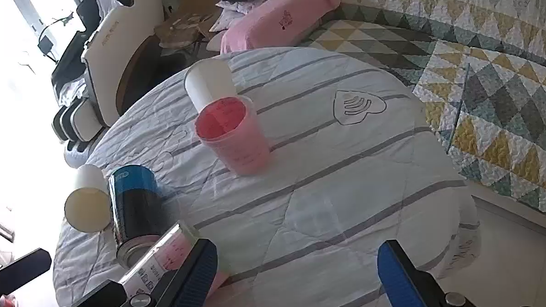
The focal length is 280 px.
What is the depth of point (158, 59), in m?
1.702
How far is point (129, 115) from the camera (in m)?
0.459
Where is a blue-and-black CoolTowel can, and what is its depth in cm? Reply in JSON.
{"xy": [139, 223], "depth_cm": 23.6}
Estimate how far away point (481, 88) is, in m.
0.721
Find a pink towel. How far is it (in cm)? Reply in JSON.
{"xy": [279, 21], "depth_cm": 93.6}
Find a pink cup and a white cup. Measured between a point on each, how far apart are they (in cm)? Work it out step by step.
Pink cup: at (248, 153), depth ≈ 28.4 cm
White cup: at (88, 201), depth ≈ 28.8 cm
Gap across the image ≈ 22.3 cm
Depth gap = 28.8 - 28.4 = 0.4 cm
Distance = sqrt(gap across the image^2 + depth gap^2) = sqrt(22.3^2 + 0.4^2) = 22.3 cm
